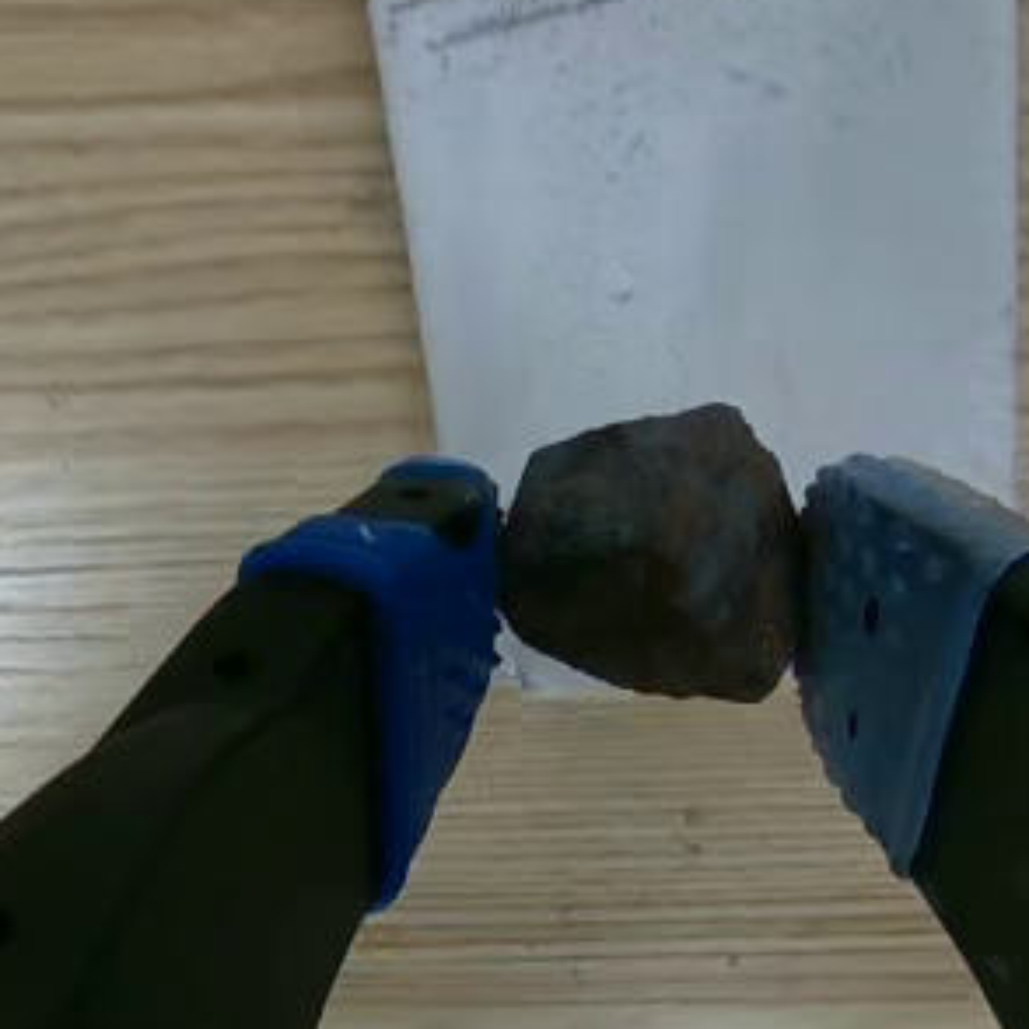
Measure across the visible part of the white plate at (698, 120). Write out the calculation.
Actual span ≈ 6.1 cm
Edges: (383, 85), (1016, 85)
Span in pixels = 1016 - 383 = 633 px
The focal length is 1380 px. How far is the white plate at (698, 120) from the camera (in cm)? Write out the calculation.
Distance from the camera = focal length · actual span / span in pixels = 1380 · 6.1 / 633 = 13.3 cm
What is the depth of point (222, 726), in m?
0.094
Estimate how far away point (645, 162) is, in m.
0.136
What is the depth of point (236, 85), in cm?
15.0
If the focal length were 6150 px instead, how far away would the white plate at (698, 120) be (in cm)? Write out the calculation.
Distance from the camera = focal length · actual span / span in pixels = 6150 · 6.1 / 633 = 59.3 cm
